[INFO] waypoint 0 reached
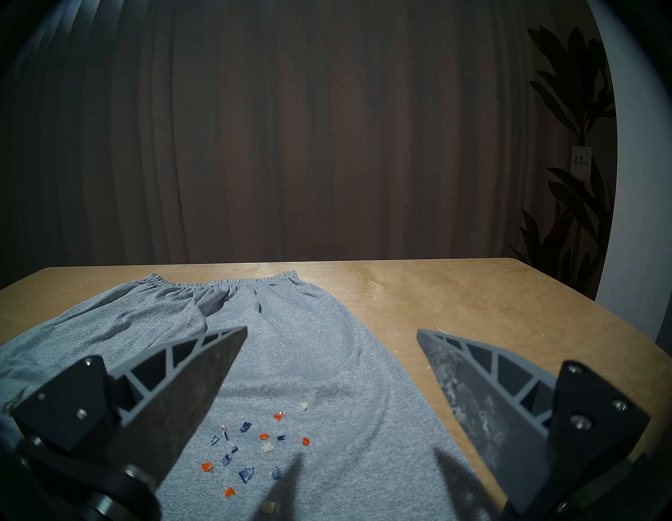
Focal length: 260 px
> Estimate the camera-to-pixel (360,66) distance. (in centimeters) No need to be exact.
94 centimetres
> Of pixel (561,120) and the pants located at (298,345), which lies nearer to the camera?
the pants located at (298,345)
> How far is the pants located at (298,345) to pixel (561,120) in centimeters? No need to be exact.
120 centimetres
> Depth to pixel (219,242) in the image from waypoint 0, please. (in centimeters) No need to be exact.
118 centimetres
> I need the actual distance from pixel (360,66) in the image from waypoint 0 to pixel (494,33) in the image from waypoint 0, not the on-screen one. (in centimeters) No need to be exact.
62 centimetres
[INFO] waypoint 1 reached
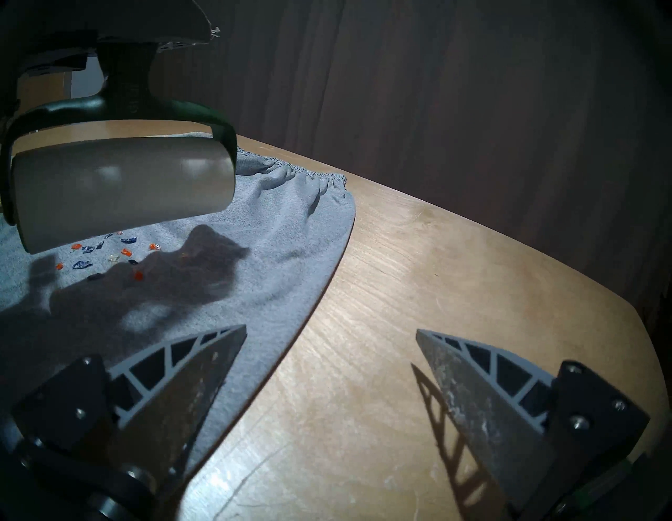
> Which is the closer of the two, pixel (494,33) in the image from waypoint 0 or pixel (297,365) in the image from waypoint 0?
pixel (297,365) in the image from waypoint 0
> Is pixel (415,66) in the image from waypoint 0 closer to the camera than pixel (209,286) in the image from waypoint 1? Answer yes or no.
no
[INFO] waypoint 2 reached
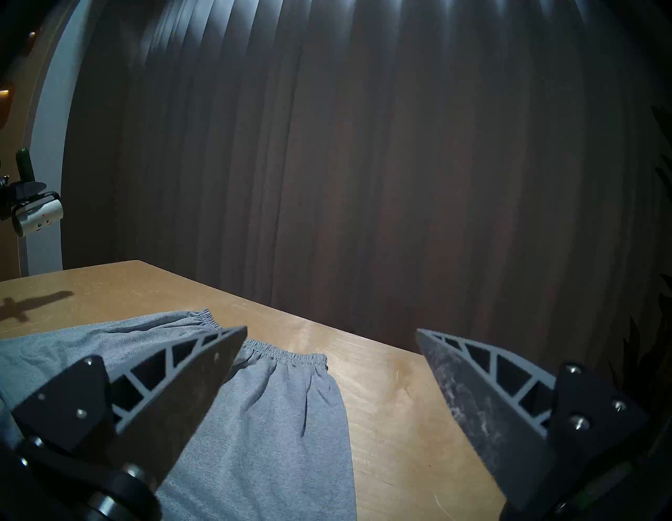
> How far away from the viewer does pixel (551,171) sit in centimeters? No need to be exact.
77 centimetres
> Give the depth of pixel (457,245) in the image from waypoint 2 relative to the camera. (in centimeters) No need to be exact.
96 centimetres
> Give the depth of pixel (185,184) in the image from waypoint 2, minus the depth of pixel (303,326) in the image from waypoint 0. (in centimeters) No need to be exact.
122 centimetres
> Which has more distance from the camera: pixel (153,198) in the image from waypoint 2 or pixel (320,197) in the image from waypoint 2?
pixel (153,198) in the image from waypoint 2
